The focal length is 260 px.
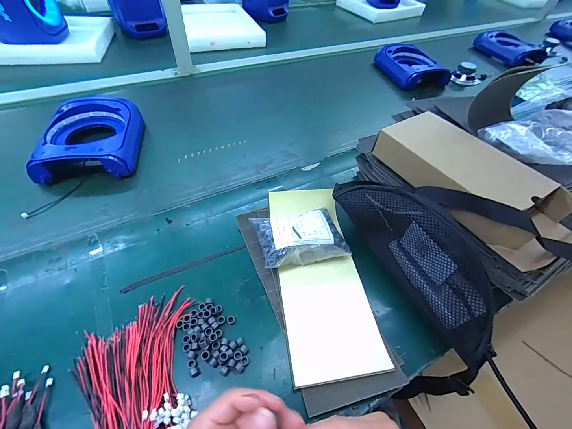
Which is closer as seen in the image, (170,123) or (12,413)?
(12,413)

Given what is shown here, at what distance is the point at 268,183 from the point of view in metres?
0.529

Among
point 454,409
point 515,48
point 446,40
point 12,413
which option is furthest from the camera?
point 446,40

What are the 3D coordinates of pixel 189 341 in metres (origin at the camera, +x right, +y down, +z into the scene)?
(-0.122, 0.159, 0.333)

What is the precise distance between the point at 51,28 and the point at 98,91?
0.292 m

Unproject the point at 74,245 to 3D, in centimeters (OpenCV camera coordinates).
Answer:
(-33.3, 4.9, 41.7)

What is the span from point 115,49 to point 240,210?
89.7cm

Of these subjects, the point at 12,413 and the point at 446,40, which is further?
the point at 446,40

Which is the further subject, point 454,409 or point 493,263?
point 454,409

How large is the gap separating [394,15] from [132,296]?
1433mm

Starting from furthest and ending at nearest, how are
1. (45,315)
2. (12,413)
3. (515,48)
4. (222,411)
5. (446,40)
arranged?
(446,40) → (515,48) → (45,315) → (12,413) → (222,411)

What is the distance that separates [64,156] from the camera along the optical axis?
45.8 centimetres

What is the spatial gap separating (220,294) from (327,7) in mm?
1415

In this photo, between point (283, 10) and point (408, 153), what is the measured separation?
38.33 inches

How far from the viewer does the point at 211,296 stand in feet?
1.239

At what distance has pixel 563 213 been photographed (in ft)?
1.240

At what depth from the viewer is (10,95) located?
24.62 inches

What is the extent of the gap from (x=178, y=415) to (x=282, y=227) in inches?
9.78

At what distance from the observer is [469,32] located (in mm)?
1029

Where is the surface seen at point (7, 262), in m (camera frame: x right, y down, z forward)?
(-0.410, 0.070, 0.390)

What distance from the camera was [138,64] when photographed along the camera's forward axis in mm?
1001

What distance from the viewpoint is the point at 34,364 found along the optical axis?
12.12 inches

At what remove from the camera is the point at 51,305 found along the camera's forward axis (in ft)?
1.165
